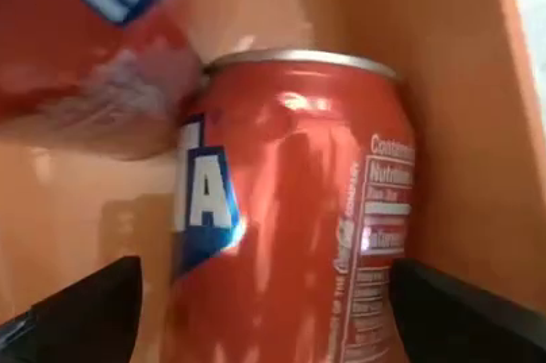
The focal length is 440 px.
Prompt: Determine the displacement, expressed in the gripper frame, that brings the fingertips to the upright red can at (x=298, y=226).
Response: Right: 0.7 centimetres; up: 2.0 centimetres; back: 1.3 centimetres

